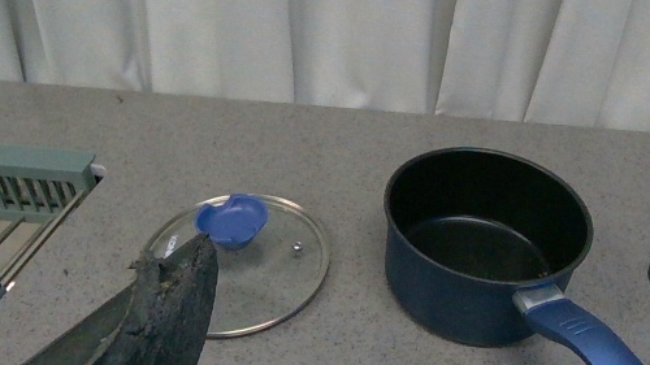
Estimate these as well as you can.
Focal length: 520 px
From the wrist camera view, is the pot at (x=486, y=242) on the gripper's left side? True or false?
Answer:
False.
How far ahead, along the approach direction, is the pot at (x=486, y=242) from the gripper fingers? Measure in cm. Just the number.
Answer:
31.8
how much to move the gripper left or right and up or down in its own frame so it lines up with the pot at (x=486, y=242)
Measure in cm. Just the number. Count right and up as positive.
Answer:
[9.3, -25.8]
